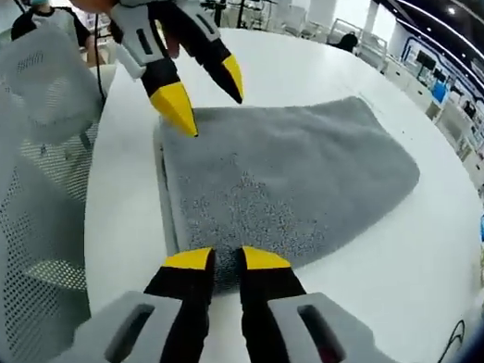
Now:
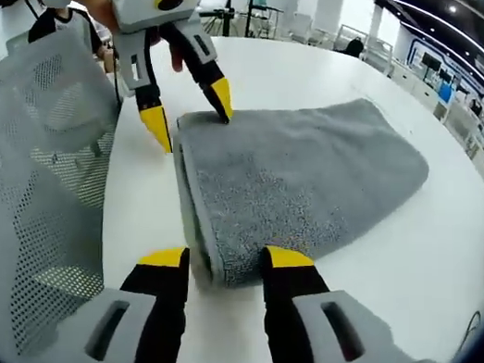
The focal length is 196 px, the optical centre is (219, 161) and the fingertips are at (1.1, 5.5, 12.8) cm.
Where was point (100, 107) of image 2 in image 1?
[85, 101]
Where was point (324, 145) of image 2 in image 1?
[310, 147]
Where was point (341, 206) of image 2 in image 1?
[325, 214]
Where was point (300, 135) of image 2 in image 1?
[285, 135]
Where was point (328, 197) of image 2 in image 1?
[311, 204]
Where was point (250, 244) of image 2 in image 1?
[227, 253]
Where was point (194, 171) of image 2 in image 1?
[174, 173]
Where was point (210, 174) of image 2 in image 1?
[190, 177]
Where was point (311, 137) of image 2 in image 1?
[297, 138]
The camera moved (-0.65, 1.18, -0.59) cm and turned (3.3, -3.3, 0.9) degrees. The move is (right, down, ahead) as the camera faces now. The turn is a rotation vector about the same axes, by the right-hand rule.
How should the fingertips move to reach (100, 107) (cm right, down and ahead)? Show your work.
In image 1: (85, 101)
Lens distortion: too large to triangulate
Estimated depth: about 23.6 cm
Right of the camera: about -17.2 cm
Down from the camera: about -7.8 cm
From the fingertips = (right, down, depth) - fingertips = (-17.2, -7.8, 23.6) - (1.1, 5.5, 12.8) = (-18.3, -13.3, 10.8) cm
Is that point where the fingertips would close? no
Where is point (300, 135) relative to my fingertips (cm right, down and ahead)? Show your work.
In image 1: (285, 135)
Lens distortion: small
Corrected for the turn = (285, 135) rotated by (-3.3, 3.3, -0.9) degrees = (297, 145)
Disparity in y = 145 - 135 = 10 px
Pixels from centre = 145 - 161 = -16 px
Depth = (focal length * move down - pixels from centre * move ahead) / disparity = (196 * 1.18 - (-16) * (-0.59)) / 10 = (231.28 - 9.44) / 10 = 221.84 / 10 = 22.2 cm
Right of the camera: about 9.8 cm
Down from the camera: about -3.2 cm
From the fingertips = (right, down, depth) - fingertips = (9.8, -3.2, 22.2) - (1.1, 5.5, 12.8) = (8.7, -8.7, 9.4) cm
Is that point where the fingertips would close? no
